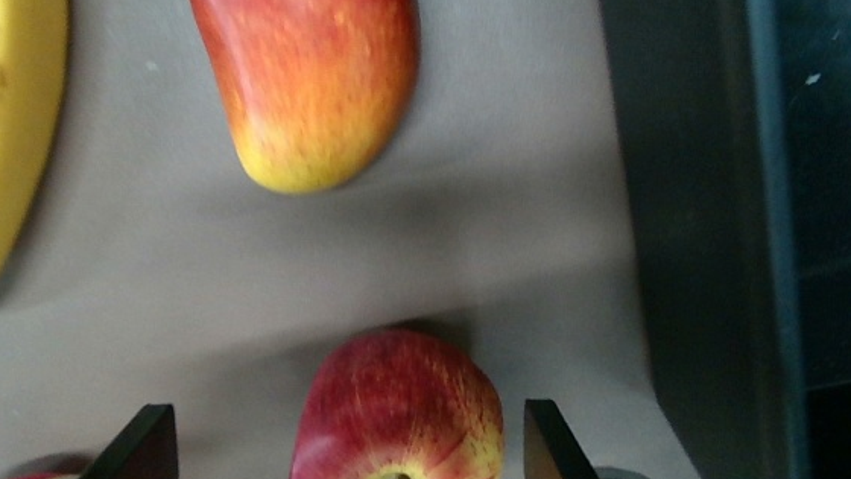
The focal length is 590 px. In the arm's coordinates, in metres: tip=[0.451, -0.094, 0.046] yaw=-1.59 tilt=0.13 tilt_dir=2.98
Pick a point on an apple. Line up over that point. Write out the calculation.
Apple: at (397, 459)
Spot straight below the gripper: (355, 398)
Gap right in the picture ~ 0.012 m
Gap up in the picture ~ -0.014 m
Picture right, in the arm's axes = (cos(yaw), sin(yaw)) = (cos(-1.59), sin(-1.59)) = (-0.019, -1.000)
Picture up, in the arm's axes = (-sin(yaw), cos(yaw)) = (1.000, -0.019)
Move = gap right * picture right + gap up * picture up = 0.012 * (-0.019, -1.000) + (-0.014) * (1.000, -0.019) = (-0.014, -0.012) m
Goal = tip + move = (0.451, -0.094) + (-0.014, -0.012) = (0.437, -0.106) m
Length of the move = sqrt((-0.014)**2 + (-0.012)**2) = 0.018 m
Lined up already (within 0.02 m)? 0.018 < 0.02, so yes
